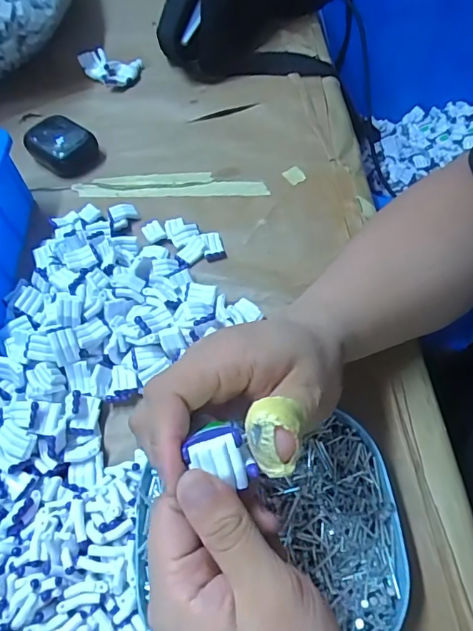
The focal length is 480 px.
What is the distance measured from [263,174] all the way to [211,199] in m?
0.056

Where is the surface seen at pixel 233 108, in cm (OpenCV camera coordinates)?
(-0.3, -22.4, 52.4)

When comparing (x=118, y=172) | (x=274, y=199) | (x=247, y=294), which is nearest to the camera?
(x=247, y=294)

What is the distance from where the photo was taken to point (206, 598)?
18.1 cm

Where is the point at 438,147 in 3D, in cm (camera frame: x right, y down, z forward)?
(34.1, -28.4, 81.9)

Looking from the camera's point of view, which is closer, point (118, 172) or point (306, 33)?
point (118, 172)

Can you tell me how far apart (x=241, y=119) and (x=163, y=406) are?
406mm

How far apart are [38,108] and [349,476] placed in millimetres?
526

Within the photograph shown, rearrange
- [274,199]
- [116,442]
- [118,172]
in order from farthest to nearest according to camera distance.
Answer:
[118,172], [274,199], [116,442]

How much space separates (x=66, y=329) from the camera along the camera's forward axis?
33.6cm

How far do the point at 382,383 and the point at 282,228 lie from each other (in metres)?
0.163

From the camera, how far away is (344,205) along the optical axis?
439mm

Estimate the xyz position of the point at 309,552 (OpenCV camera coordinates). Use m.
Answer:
(0.040, 0.132, 0.270)

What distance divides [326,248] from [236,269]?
7.8 centimetres

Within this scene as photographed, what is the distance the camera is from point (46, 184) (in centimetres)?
48.8

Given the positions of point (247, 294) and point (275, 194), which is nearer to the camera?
point (247, 294)

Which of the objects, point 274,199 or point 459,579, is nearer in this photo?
point 459,579

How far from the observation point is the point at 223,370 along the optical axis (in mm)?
213

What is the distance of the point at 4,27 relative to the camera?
495 mm

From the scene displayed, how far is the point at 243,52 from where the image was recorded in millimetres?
567

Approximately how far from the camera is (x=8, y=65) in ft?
1.838

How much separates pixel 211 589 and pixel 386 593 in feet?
0.381

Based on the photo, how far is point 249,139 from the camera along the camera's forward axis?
0.496 meters
